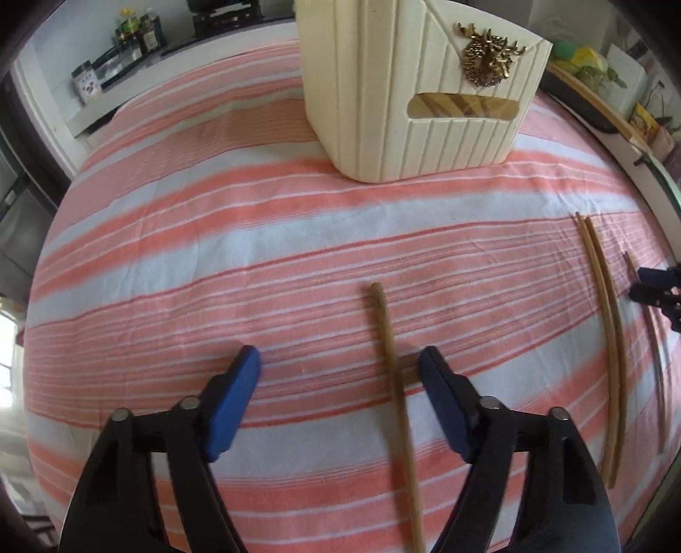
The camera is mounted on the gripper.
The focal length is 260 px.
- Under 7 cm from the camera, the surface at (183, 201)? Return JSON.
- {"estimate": false}
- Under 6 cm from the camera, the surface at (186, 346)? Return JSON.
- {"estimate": false}
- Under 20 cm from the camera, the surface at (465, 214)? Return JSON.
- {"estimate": true}
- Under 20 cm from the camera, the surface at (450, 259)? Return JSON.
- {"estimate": true}
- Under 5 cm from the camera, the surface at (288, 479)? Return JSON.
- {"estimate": false}
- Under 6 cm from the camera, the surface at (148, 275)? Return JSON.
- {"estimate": false}
